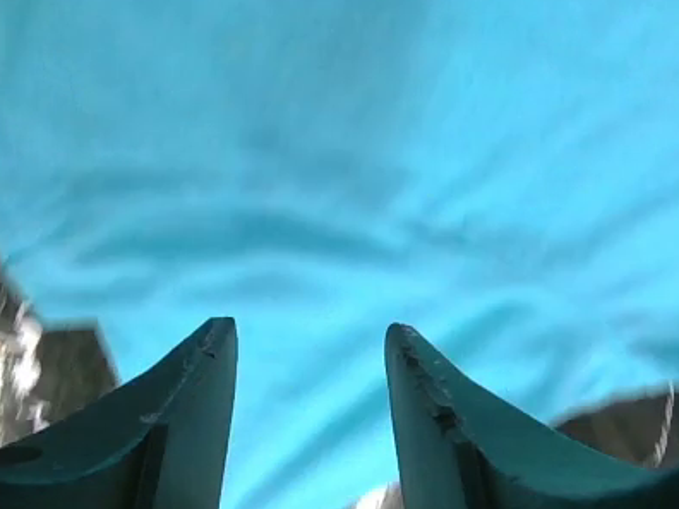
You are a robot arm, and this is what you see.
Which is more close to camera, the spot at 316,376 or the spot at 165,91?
It's the spot at 165,91.
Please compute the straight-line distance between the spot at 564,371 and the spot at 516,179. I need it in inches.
The distance is about 3.2 in.
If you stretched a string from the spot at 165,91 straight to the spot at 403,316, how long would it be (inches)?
About 4.0 in.
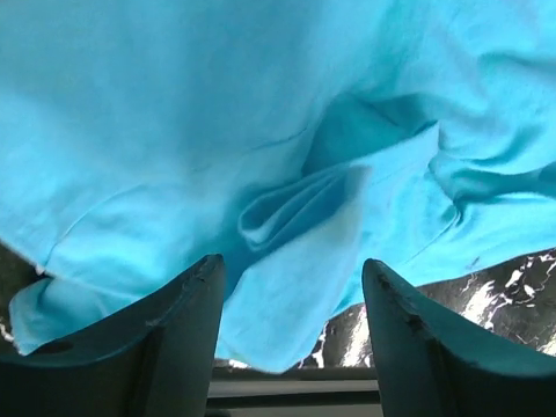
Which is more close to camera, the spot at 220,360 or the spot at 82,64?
It's the spot at 82,64.
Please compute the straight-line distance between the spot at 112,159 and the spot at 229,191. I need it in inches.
The distance is about 1.7 in.
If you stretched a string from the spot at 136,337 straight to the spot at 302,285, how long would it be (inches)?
About 4.0 in.
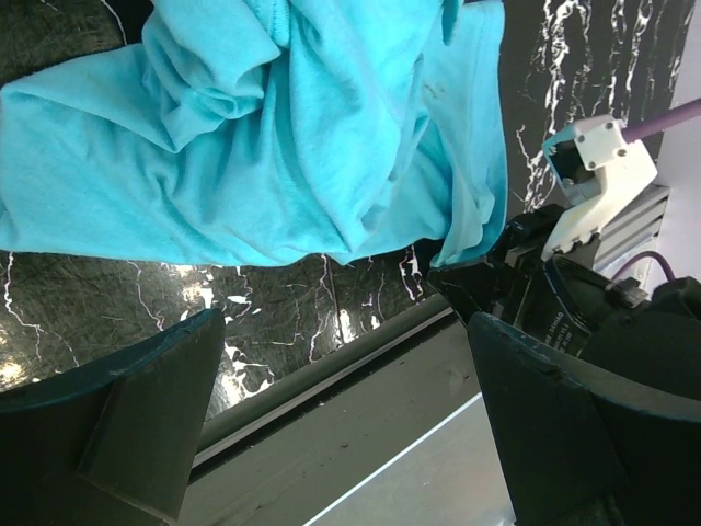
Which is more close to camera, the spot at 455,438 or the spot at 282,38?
It's the spot at 282,38.
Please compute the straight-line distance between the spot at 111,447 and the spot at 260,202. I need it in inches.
The distance is about 5.5 in.
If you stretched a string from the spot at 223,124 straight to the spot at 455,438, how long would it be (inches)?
About 17.1 in.
